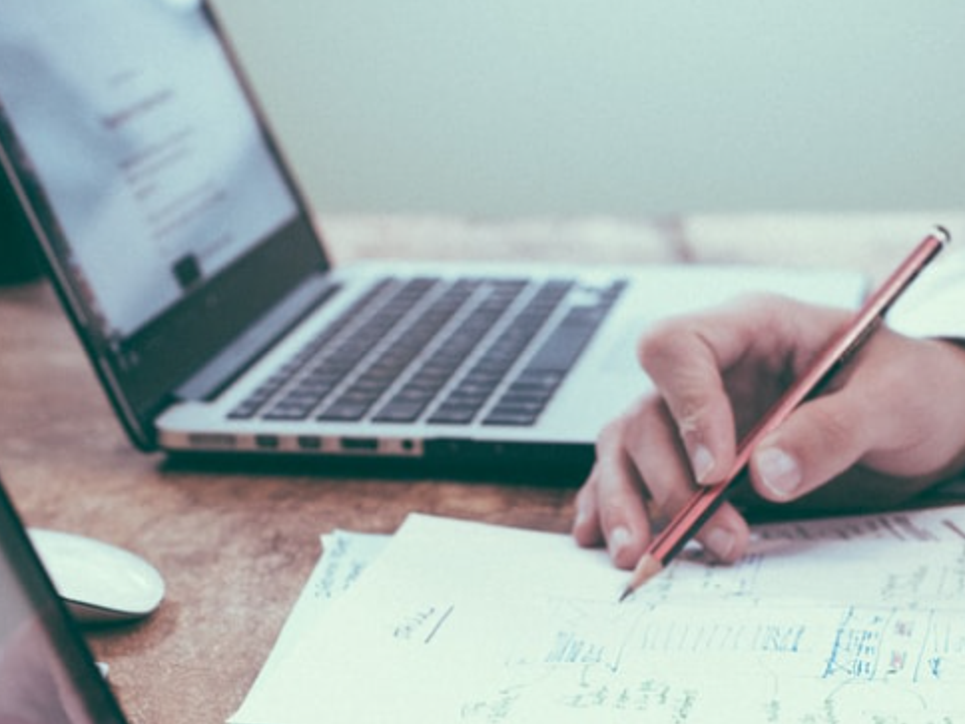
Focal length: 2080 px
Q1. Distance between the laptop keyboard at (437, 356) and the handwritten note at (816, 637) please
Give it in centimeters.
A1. 24.5 centimeters.

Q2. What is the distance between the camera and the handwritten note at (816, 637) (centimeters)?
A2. 54.3 centimeters.

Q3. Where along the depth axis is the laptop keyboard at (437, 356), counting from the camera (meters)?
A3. 0.738 meters.

